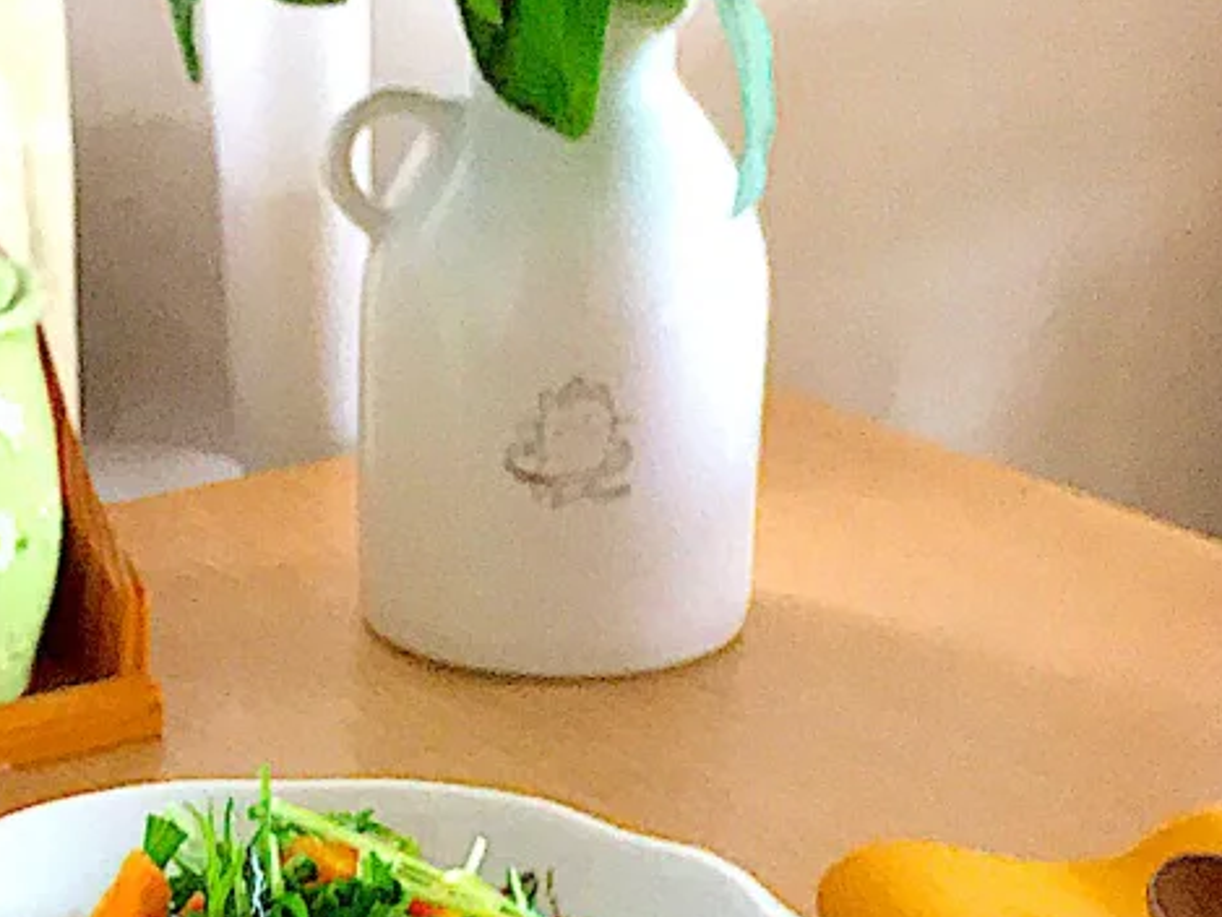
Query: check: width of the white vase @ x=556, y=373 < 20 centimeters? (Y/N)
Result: Y
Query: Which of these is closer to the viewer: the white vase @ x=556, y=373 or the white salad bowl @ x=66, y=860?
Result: white salad bowl
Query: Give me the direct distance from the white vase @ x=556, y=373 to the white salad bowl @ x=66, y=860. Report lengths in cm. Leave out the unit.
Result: 19.6
